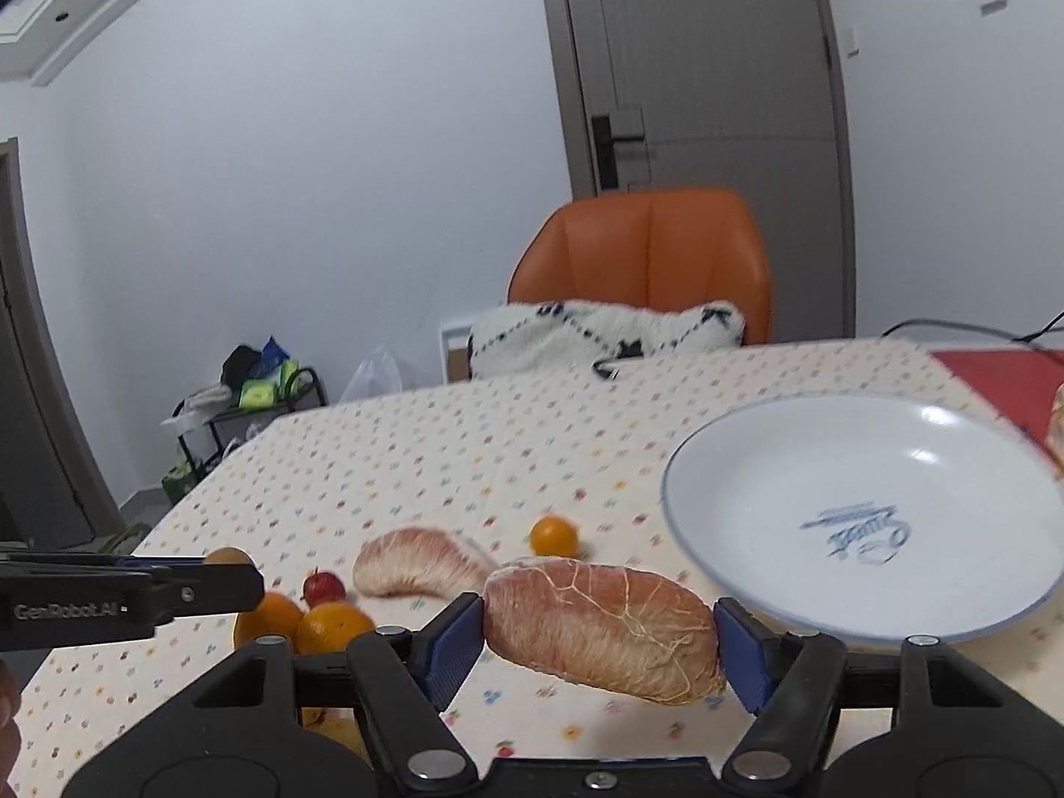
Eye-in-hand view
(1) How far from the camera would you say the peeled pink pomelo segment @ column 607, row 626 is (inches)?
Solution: 4.9 in.
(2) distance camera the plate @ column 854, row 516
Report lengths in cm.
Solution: 27.5 cm.
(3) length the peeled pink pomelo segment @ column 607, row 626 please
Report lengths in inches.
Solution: 2.2 in.
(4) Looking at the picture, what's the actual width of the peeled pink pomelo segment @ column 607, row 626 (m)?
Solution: 0.029 m.
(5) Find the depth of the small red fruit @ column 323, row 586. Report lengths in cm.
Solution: 26.2 cm.
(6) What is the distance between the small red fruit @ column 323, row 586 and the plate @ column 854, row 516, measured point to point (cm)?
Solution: 28.4 cm.
